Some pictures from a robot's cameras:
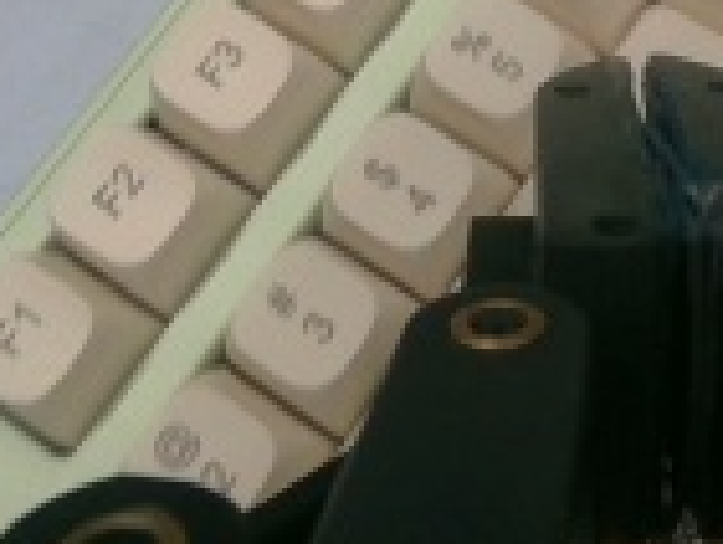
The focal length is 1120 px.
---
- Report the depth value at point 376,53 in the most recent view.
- 0.142 m
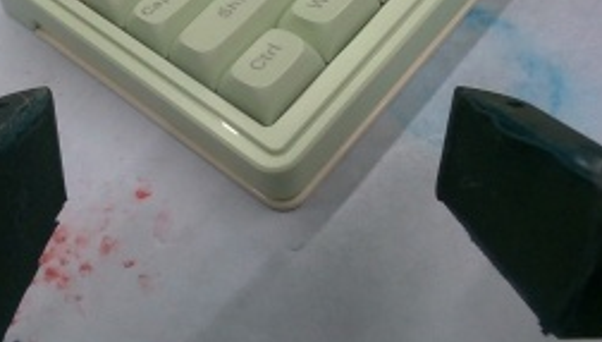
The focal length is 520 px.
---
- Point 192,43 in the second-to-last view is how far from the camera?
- 0.139 m
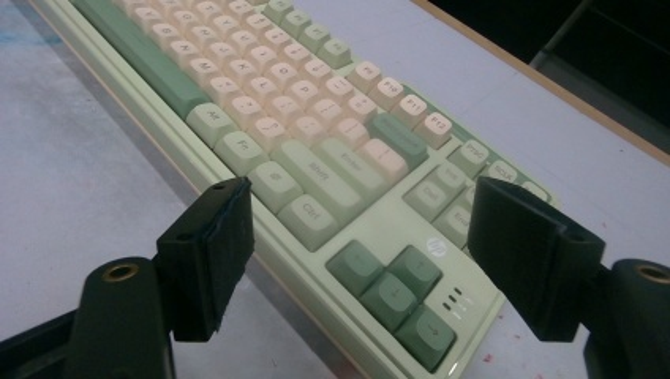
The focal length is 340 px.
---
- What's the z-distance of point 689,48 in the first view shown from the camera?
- 0.127 m
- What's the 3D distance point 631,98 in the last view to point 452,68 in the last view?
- 1.410 m
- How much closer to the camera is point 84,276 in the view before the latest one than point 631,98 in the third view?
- 1.163 m
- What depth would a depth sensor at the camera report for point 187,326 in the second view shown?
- 0.128 m
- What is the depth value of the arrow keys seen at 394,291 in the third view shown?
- 0.136 m
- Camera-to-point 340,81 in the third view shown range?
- 0.207 m
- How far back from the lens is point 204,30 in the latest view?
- 0.210 m
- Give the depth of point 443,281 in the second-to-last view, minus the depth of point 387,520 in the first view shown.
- 0.065 m
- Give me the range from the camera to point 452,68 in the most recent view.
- 0.345 m
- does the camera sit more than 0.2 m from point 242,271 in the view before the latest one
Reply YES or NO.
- NO
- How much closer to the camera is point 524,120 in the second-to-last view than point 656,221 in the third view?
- 0.189 m
